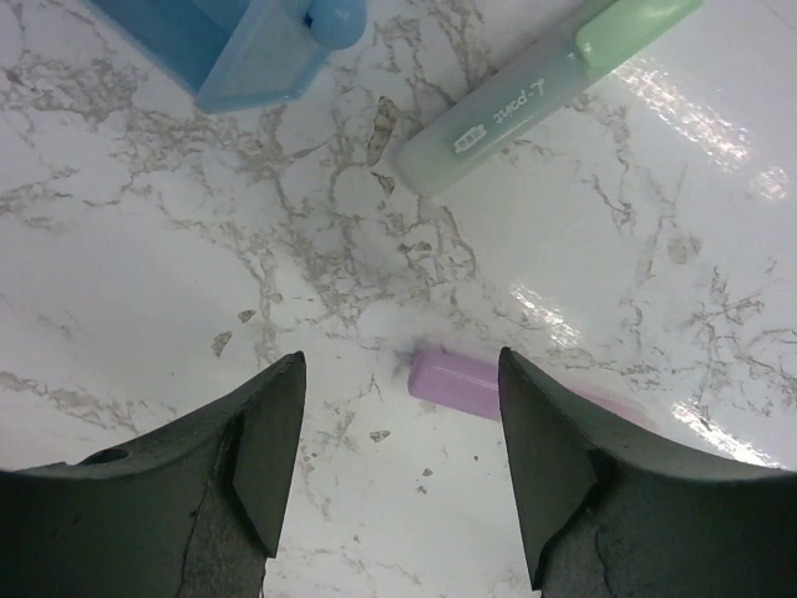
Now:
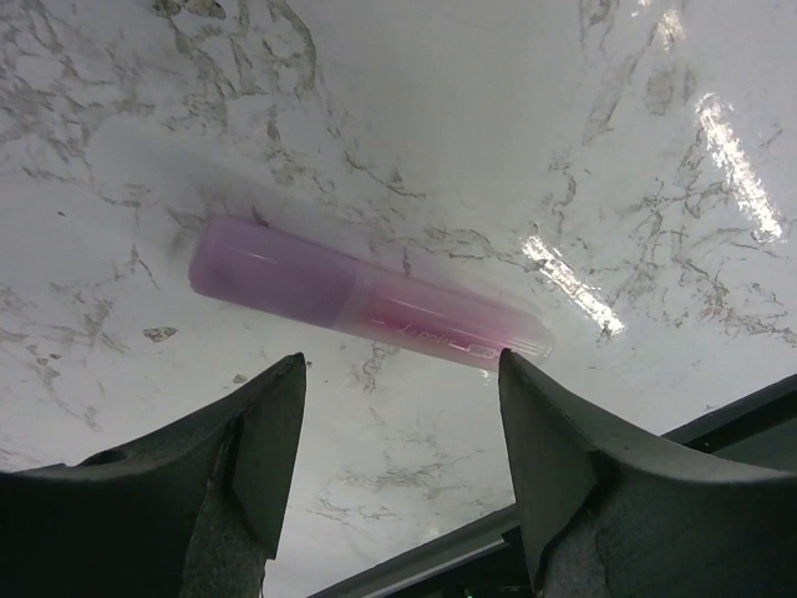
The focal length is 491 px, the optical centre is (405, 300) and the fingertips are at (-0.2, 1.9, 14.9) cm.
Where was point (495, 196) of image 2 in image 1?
[588, 324]
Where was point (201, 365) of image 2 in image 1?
[402, 460]
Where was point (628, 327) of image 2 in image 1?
[721, 417]
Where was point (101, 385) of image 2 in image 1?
[337, 478]
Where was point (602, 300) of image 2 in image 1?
[690, 395]
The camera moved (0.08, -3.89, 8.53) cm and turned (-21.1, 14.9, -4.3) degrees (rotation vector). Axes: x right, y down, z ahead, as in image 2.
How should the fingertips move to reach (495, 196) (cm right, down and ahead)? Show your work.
Match in image 1: (588, 324)
Lens distortion: small
Without the rotation = (588, 324) rotated by (21.1, -14.9, 4.3) degrees = (461, 150)
Disparity in y = 150 - 196 = -46 px
Pixels from centre = 150 - 300 = -150 px
Depth = (focal length * move down - pixels from centre * move ahead) / disparity = (491 * (-3.89) - (-150) * 8.53) / (-46) = (-1909.99 - (-1279.5)) / (-46) = -630.49 / (-46) = 13.7 cm
Right of the camera = (x - centre x) * depth / focal length = (495 - 405) * 13.7 / 491 = 2.5 cm
Down from the camera = (y - centre y) * depth / focal length = (196 - 300) * 13.7 / 491 = -2.9 cm
From the fingertips = (right, down, depth) - fingertips = (2.5, -2.9, 13.7) - (-0.2, 1.9, 14.9) = (2.7, -4.8, -1.2) cm
Between the fingers? no
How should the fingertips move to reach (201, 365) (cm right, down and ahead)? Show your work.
Match in image 1: (402, 460)
Lens distortion: small
Without the rotation = (402, 460) rotated by (21.1, -14.9, 4.3) degrees = (268, 270)
Disparity in y = 270 - 365 = -95 px
Pixels from centre = 270 - 300 = -30 px
Depth = (focal length * move down - pixels from centre * move ahead) / disparity = (491 * (-3.89) - (-30) * 8.53) / (-95) = (-1909.99 - (-255.9)) / (-95) = -1654.09 / (-95) = 17.4 cm
Right of the camera = (x - centre x) * depth / focal length = (201 - 405) * 17.4 / 491 = -7.2 cm
Down from the camera = (y - centre y) * depth / focal length = (365 - 300) * 17.4 / 491 = 2.3 cm
From the fingertips = (right, down, depth) - fingertips = (-7.2, 2.3, 17.4) - (-0.2, 1.9, 14.9) = (-7.0, 0.4, 2.5) cm
Between the fingers? no
